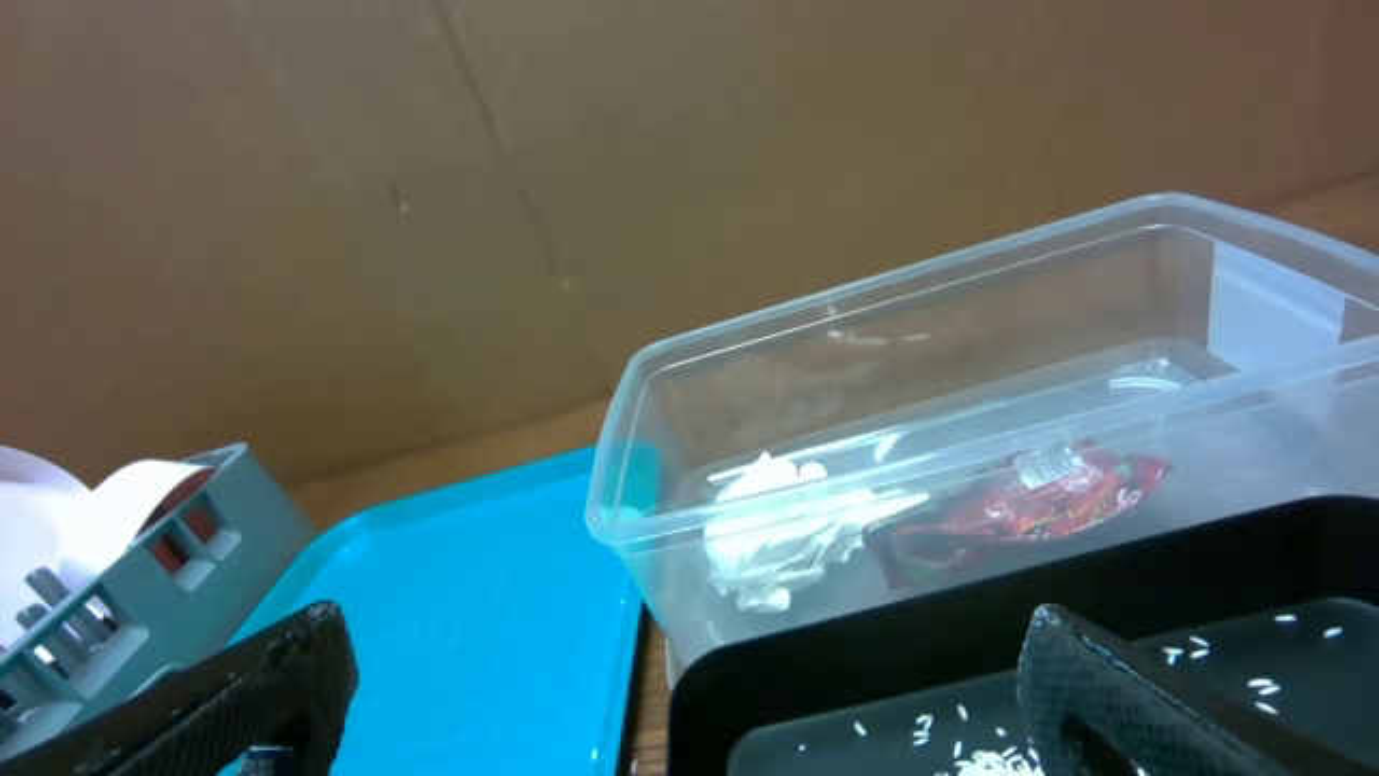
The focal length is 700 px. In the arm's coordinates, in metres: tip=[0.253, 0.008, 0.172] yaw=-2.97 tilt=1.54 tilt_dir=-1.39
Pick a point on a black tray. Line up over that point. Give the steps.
Black tray: pixel (1276, 559)
Spot straight below the gripper: below the image
Error right in the image ≈ 0.174 m
Error up in the image ≈ 0.131 m
Image right, in the arm's axes = (cos(yaw), sin(yaw)) = (cos(-2.97), sin(-2.97)) = (-0.985, -0.171)
Image up, in the arm's axes = (-sin(yaw), cos(yaw)) = (0.171, -0.985)
Move = error right · image right + error up · image up = 0.174 · (-0.985, -0.171) + 0.131 · (0.171, -0.985) = (-0.149, -0.159) m
Goal = tip + move = (0.253, 0.008) + (-0.149, -0.159) = (0.104, -0.151) m
Distance to move = √((-0.149)² + (-0.159)²) = 0.218 m
Lined up to begin with (within 0.02 m)? 0.218 ≥ 0.02, so no
